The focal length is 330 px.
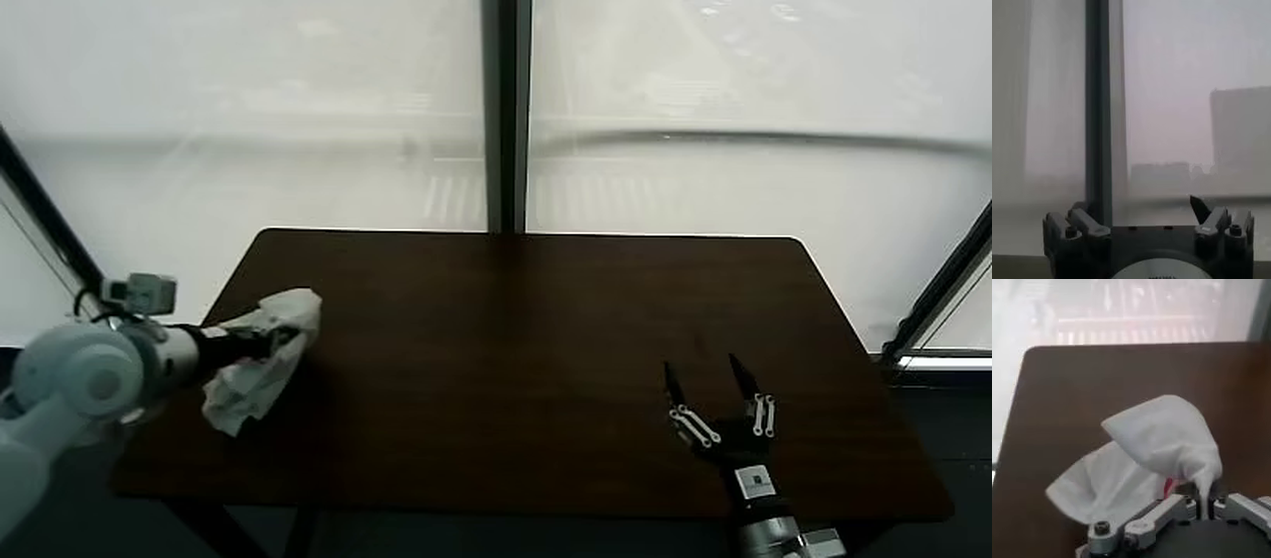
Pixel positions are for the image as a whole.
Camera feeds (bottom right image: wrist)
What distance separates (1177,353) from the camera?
1.956 feet

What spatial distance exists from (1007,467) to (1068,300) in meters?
0.424

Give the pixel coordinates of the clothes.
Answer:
[1152,451]

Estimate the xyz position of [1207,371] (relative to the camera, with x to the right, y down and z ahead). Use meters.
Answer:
(0.133, -0.081, 0.562)

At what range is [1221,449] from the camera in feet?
1.497

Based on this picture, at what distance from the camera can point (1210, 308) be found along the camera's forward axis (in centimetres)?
77.6

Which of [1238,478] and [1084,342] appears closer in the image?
[1238,478]

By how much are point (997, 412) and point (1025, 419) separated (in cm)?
45.0

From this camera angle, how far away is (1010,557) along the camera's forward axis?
38.2 centimetres

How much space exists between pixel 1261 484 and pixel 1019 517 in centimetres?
29.5

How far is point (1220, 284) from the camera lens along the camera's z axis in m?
0.737

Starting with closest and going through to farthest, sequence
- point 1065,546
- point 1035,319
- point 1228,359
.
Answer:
point 1065,546, point 1228,359, point 1035,319

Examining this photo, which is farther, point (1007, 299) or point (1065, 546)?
point (1007, 299)

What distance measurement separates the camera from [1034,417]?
51.2cm

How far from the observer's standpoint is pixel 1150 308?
2.515ft

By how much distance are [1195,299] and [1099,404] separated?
0.400 m

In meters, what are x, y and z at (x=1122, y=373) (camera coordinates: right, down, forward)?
(-0.012, -0.075, 0.567)

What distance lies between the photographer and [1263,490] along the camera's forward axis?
408 millimetres
